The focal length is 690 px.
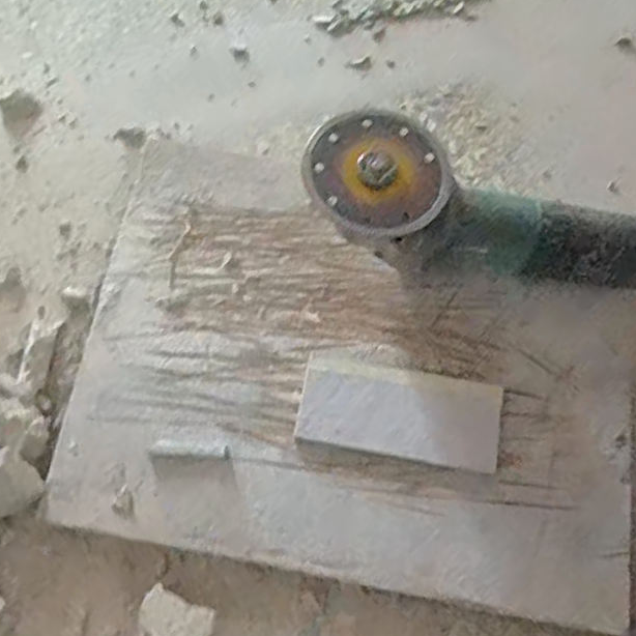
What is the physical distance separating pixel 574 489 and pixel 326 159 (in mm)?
299

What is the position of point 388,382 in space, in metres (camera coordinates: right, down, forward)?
(0.054, 0.049, 0.518)

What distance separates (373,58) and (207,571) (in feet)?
1.611

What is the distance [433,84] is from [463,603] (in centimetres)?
46.1

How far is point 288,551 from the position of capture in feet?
1.586

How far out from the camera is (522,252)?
537 millimetres

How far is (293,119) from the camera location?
2.098ft

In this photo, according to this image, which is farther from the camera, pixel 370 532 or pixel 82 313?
pixel 82 313

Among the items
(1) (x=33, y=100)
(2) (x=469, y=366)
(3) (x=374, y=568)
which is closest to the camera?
(3) (x=374, y=568)

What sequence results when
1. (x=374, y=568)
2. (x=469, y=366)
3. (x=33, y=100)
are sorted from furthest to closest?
(x=33, y=100) → (x=469, y=366) → (x=374, y=568)

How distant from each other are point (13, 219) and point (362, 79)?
1.136ft

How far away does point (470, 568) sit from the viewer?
482 millimetres

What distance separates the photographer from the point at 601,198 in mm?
636

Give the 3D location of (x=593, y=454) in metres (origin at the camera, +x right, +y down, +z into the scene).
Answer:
(0.206, 0.102, 0.514)

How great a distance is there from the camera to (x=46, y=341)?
21.61 inches

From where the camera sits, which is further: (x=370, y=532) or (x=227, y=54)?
(x=227, y=54)

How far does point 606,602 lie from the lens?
475 millimetres

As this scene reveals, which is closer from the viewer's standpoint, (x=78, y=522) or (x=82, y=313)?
(x=78, y=522)

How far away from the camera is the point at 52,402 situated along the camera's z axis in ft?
1.755

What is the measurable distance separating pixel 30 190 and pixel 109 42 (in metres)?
0.179

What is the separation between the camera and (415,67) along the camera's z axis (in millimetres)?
664

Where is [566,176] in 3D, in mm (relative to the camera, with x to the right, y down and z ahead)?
(229, -130, 636)

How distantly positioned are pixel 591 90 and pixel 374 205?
319 mm
